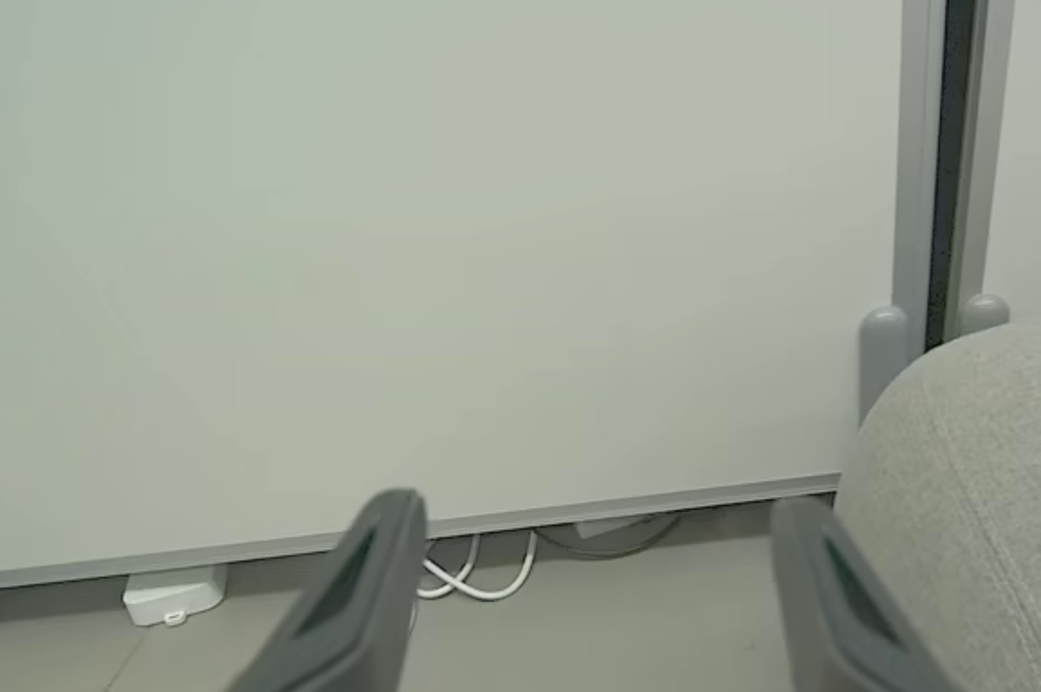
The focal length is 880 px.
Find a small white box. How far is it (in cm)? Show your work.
Position in the image: (166, 595)
Edge pixels: (125, 602), (222, 592)
Span in the image = sqrt((222 - 125)**2 + (602 - 592)**2) = 98 px
True span ~ 9.6 cm
Depth = focal length * true span / span in the image = 880 * 9.6 / 98 = 86.2 cm
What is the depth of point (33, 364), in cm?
75.0
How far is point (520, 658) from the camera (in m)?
0.785
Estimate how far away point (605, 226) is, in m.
0.683
